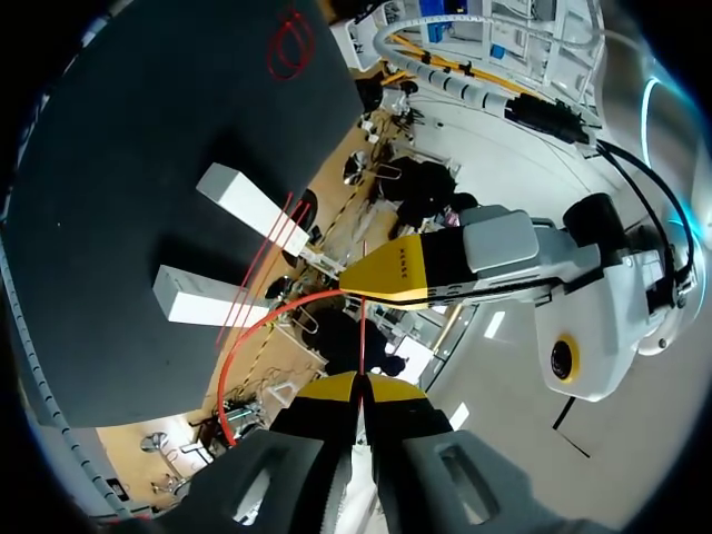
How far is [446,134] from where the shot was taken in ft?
8.029

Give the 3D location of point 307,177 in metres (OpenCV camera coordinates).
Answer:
(-0.150, -0.261, 0.599)

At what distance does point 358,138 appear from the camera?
190.5 centimetres

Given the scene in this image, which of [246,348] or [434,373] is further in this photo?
[434,373]

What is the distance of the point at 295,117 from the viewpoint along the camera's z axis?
44.7 centimetres

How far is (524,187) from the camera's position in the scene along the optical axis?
241.3cm

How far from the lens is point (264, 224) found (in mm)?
420

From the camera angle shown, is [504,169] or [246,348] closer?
[246,348]

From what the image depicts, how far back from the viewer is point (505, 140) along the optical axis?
1.939 metres

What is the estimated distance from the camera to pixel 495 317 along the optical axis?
14.466ft

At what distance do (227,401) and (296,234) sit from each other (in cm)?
252.9

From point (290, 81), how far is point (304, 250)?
1509mm

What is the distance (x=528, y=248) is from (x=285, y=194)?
0.589m

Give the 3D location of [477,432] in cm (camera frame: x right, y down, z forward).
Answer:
(145.8, 201.3, 217.5)

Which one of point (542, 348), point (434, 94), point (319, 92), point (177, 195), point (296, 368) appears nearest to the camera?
point (542, 348)

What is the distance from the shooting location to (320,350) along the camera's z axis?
5.624 ft

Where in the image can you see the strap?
(223, 383)

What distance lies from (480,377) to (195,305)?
4124 millimetres
